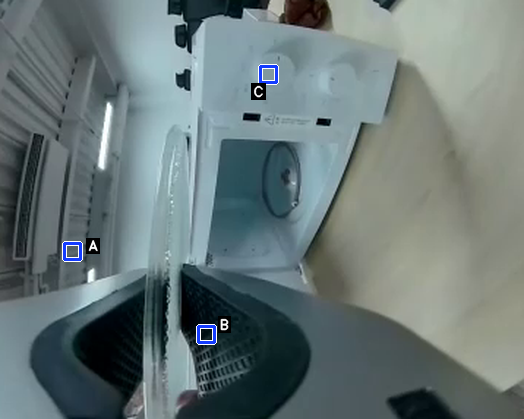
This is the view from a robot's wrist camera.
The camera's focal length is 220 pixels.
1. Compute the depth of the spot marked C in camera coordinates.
0.194 m
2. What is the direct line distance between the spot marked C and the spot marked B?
0.211 m
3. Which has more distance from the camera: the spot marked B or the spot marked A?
the spot marked A
